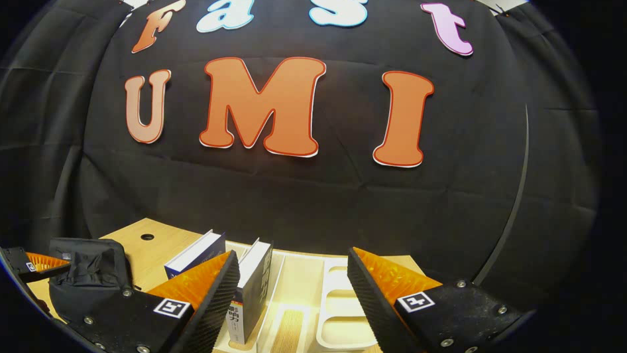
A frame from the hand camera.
Q: What depth would a depth sensor at the camera report for the surface at (189, 189)? Reply in plain English.
A: The surface at (189, 189) appears at a camera distance of 0.628 meters.
Q: When you look at this picture and think about how far things are from the camera, which would you say is nearer, the surface at (276, 40) or the surface at (158, 211)? Reply in plain English.
A: Looking at the surface at (276, 40) and the surface at (158, 211), the camera sits closer to the surface at (276, 40).
Q: Report the depth value at the surface at (265, 129). Reply in plain English.
A: Measured from the camera, the surface at (265, 129) is 0.535 meters away.
Q: At what distance from the camera does the surface at (129, 186) appear? Reply in plain English.
A: Along the camera's viewing axis, the surface at (129, 186) is 0.647 meters out.
